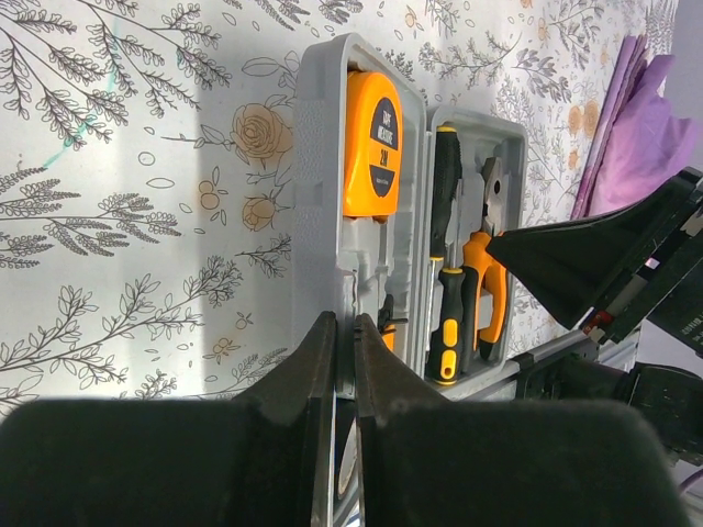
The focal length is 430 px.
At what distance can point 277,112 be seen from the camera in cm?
21.3

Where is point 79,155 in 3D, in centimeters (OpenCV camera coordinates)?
(-10.5, -4.4, 16.2)

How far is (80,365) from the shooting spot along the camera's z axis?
17.3 cm

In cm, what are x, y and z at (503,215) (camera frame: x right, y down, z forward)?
(11.8, -4.2, 33.6)

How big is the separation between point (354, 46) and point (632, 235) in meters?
0.180

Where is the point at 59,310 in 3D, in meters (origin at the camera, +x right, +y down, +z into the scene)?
(-0.115, 0.016, 0.165)

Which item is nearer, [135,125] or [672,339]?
[135,125]

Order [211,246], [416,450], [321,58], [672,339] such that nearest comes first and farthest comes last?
[416,450] < [321,58] < [211,246] < [672,339]

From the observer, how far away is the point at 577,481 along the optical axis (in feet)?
0.099

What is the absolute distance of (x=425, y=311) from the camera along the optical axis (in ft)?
0.912

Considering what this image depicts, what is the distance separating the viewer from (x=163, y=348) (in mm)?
194

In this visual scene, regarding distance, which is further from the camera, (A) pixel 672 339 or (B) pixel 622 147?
(A) pixel 672 339

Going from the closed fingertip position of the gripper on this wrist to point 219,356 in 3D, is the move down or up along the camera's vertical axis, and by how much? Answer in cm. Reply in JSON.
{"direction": "down", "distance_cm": 2.5}

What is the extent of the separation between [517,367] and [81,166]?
405 mm

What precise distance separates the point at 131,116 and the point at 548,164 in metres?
0.366

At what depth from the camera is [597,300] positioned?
0.245m

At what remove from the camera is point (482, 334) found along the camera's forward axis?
344 mm

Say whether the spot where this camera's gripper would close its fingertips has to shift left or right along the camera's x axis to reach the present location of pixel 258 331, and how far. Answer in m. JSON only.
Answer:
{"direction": "left", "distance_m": 0.047}

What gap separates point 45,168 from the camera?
0.156 meters

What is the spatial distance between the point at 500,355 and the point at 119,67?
331 millimetres

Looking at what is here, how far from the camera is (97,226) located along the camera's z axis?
0.169 meters

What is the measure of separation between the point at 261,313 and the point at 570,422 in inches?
8.03

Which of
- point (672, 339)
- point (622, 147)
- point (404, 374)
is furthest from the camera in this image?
point (672, 339)

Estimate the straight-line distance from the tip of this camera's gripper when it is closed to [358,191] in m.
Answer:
0.049

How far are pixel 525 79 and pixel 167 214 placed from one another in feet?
1.033

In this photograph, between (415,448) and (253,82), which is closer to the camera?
(415,448)

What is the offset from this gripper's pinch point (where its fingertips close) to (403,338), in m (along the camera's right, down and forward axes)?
(0.035, 0.025, 0.117)
